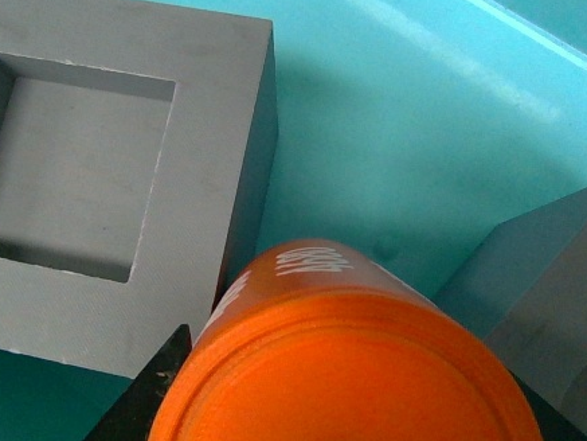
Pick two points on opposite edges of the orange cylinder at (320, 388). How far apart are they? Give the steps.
Actual size: about 4.0 cm
Opposite edges: (171, 388), (517, 388)
Size in the image = 517 - 171 = 346 px
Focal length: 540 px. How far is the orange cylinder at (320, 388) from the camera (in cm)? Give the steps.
Distance = focal length * actual size / size in the image = 540 * 4.0 / 346 = 6.2 cm
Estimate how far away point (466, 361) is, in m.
0.060
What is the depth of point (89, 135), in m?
0.139
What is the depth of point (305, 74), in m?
0.211
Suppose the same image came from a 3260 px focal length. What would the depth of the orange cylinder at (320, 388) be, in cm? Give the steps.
Distance = focal length * actual size / size in the image = 3260 * 4.0 / 346 = 37.7 cm
